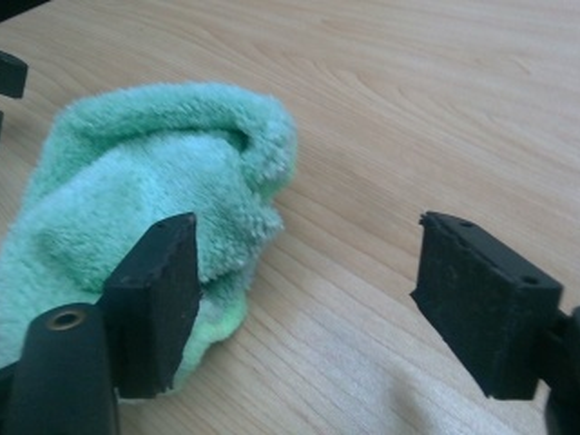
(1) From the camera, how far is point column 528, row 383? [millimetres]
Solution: 74 millimetres.
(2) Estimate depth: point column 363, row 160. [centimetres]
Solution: 20.2 centimetres.
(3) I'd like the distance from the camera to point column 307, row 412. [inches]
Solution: 5.0 inches.
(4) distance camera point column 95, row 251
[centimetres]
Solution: 12.6 centimetres.
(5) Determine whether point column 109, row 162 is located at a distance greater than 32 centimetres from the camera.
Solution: No.
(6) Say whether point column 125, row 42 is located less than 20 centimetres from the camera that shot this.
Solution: No.
